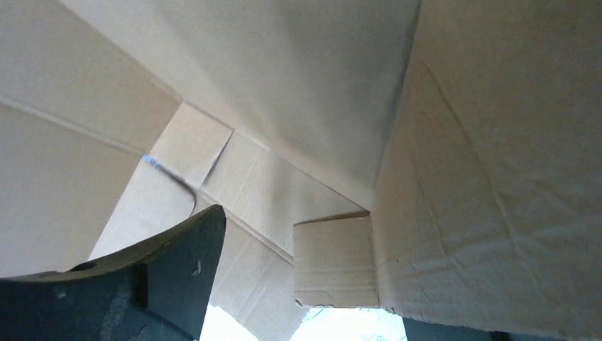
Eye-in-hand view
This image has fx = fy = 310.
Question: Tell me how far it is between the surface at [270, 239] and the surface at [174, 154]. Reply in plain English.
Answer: Just about 105 millimeters.

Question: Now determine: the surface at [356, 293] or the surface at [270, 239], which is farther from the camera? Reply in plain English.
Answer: My answer is the surface at [270, 239].

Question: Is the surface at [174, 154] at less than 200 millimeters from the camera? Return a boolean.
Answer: false

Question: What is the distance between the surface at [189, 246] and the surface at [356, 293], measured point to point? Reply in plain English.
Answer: Just about 133 millimeters.

